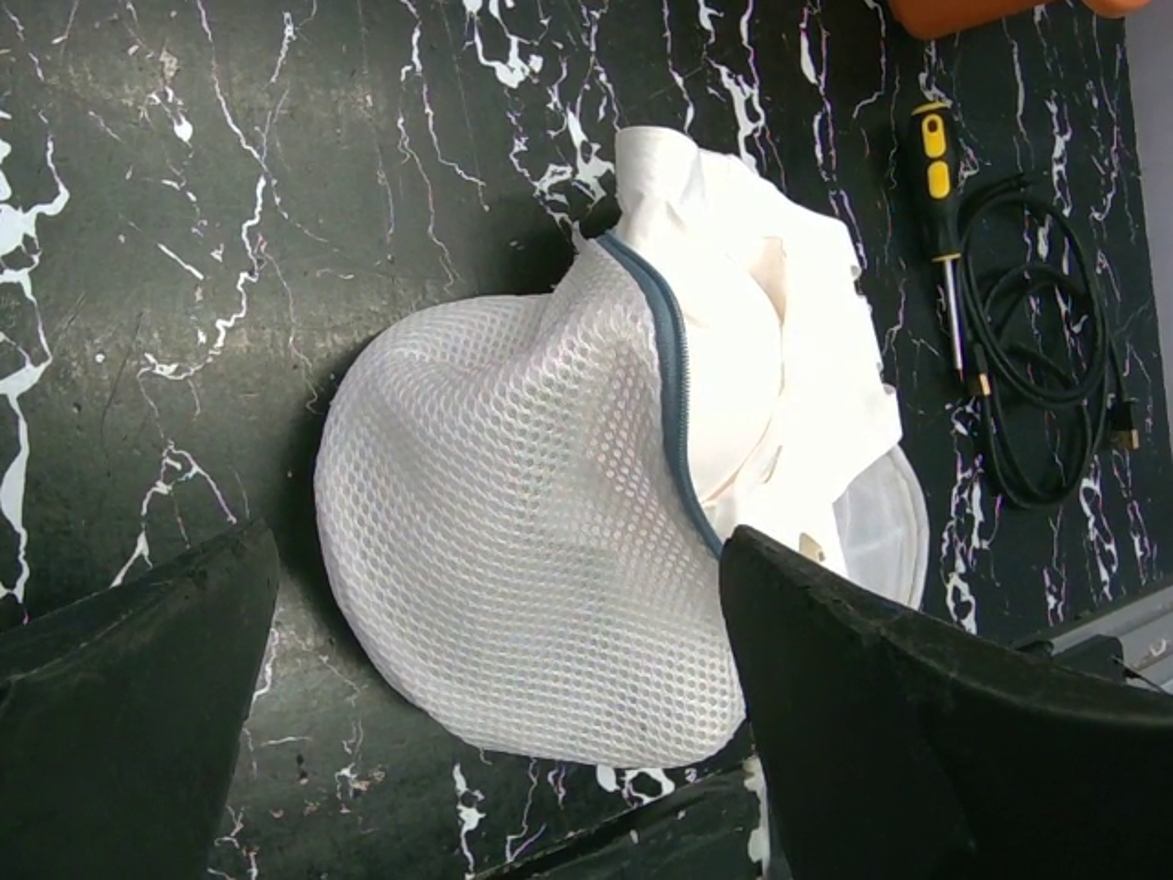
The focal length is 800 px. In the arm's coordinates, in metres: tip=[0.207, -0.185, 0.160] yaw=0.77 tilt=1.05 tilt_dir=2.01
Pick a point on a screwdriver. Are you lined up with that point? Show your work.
Screwdriver: pixel (935, 136)
Where the gripper would land if it went straight down: (334, 530)
Offset right in the image ≈ 0.327 m
Offset up in the image ≈ 0.208 m
Image right, in the arm's axes = (cos(yaw), sin(yaw)) = (cos(0.77), sin(0.77)) = (0.718, 0.696)
Image up, in the arm's axes = (-sin(yaw), cos(yaw)) = (-0.696, 0.718)
Move = offset right · image right + offset up · image up = 0.327 · (0.718, 0.696) + 0.208 · (-0.696, 0.718) = (0.090, 0.377) m
Goal = tip + move = (0.207, -0.185) + (0.090, 0.377) = (0.297, 0.192) m
Distance to move = √(0.090² + 0.377²) = 0.388 m
Lined up (within 0.02 m)? 0.388 ≥ 0.02, so no
